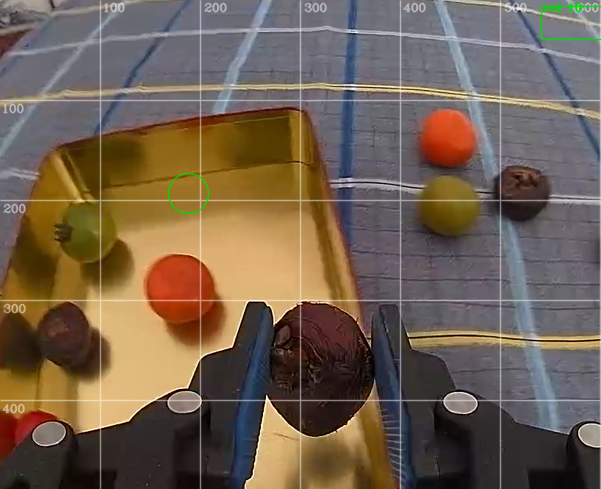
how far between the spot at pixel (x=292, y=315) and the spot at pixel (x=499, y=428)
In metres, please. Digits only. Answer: 0.063
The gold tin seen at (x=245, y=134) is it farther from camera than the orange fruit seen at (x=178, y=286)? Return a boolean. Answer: true
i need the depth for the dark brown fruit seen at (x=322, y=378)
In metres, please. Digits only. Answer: 0.111
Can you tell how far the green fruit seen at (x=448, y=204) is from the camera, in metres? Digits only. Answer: 0.245
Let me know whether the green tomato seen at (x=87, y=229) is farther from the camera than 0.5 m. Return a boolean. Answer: false
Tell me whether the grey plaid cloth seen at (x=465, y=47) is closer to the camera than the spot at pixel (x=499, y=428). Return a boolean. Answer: false
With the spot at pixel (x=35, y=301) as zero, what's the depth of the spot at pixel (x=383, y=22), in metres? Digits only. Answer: 0.206
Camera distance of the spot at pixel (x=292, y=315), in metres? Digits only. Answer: 0.118
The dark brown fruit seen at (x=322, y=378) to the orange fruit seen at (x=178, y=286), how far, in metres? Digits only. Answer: 0.130
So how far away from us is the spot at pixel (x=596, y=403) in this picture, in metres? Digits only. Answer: 0.193
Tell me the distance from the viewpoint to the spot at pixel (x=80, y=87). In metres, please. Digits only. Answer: 0.391
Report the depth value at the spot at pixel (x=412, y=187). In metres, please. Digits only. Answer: 0.291
